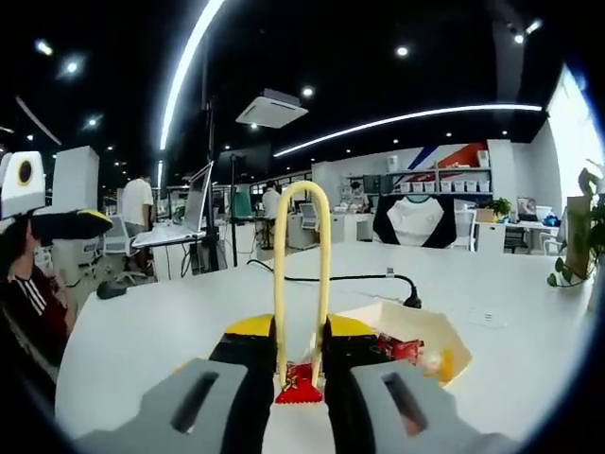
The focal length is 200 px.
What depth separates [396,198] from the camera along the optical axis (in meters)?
1.019

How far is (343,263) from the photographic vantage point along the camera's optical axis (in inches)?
25.86

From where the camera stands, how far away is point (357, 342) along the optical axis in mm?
73

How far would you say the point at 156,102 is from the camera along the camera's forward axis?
2.117 m

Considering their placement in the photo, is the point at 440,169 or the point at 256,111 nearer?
the point at 256,111

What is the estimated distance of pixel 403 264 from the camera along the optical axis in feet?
1.913

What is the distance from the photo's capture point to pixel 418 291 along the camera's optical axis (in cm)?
37.5

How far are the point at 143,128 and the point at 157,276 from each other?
10.511ft

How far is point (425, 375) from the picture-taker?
0.139 m

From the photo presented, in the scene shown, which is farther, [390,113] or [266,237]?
[266,237]

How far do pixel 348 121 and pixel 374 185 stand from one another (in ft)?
5.043

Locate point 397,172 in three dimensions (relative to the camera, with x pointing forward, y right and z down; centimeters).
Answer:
(455.5, 249.4, -136.8)

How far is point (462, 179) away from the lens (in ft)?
11.029

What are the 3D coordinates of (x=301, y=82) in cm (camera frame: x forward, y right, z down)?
(249.3, 0.9, -221.0)

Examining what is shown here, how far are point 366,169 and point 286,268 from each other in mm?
5378

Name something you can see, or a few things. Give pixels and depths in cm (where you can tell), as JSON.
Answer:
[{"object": "red wrapped sweet", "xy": [300, 386]}, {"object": "container", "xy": [417, 325], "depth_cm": 23.7}]

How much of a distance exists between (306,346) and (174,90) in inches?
109.63

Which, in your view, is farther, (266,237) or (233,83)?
(266,237)
